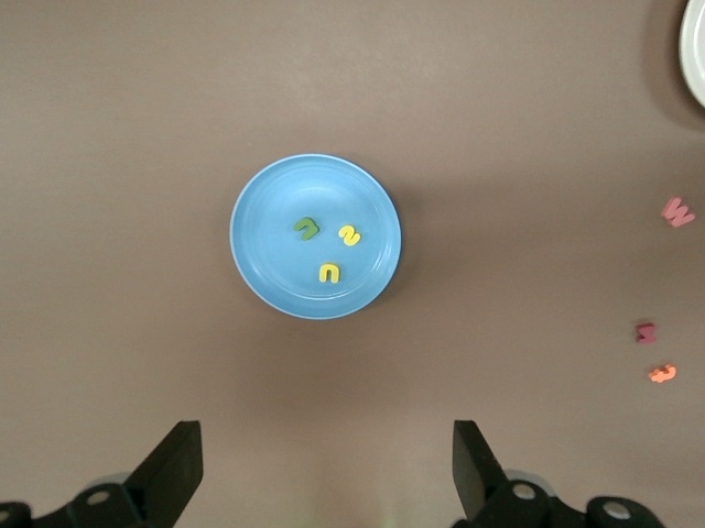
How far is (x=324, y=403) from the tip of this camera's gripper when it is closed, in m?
0.445

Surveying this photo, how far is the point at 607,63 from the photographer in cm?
45.0

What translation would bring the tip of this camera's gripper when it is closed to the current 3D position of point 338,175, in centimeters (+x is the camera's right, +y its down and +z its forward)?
(-0.9, -16.9, 32.1)

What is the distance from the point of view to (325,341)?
56.1 cm

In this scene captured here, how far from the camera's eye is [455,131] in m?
0.476

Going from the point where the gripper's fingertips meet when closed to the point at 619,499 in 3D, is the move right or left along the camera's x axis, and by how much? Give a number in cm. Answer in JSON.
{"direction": "right", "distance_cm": 7.1}

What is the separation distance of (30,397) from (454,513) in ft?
2.111

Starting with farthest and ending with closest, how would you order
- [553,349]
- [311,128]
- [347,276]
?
[553,349], [347,276], [311,128]

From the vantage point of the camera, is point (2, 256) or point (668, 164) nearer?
point (668, 164)

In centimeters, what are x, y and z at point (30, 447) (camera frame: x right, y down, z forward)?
(-48.2, 26.4, 62.7)

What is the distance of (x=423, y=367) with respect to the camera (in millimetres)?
570

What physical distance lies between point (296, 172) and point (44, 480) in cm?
61.6

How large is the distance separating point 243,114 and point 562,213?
15.17 inches

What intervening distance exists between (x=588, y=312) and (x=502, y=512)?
51.6 cm

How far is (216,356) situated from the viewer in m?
0.572

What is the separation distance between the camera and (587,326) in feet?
1.794

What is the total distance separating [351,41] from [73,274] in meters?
0.444

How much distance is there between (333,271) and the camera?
51.9cm

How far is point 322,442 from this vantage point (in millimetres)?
612

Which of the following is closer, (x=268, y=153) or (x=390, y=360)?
(x=268, y=153)

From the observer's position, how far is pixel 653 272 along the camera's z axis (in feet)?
1.713

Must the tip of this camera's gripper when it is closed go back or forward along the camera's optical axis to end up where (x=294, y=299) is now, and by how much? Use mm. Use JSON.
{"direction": "forward", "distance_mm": 363}

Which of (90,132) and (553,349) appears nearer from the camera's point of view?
(90,132)

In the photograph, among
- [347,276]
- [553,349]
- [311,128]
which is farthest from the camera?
[553,349]

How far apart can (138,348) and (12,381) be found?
7.68 inches

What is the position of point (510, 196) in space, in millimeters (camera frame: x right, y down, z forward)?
(181, -85, 497)

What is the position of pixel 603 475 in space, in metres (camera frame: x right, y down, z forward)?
(0.362, 0.303, 0.619)
